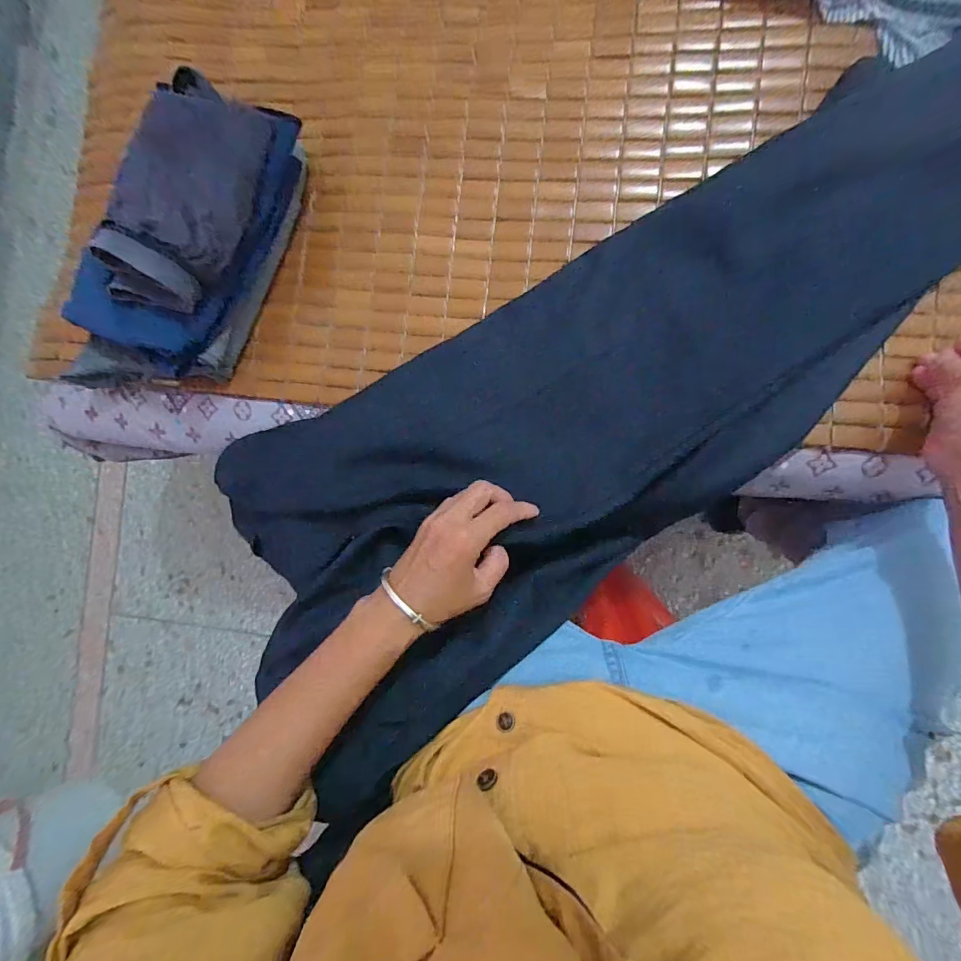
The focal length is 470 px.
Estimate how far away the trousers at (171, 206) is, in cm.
42.6
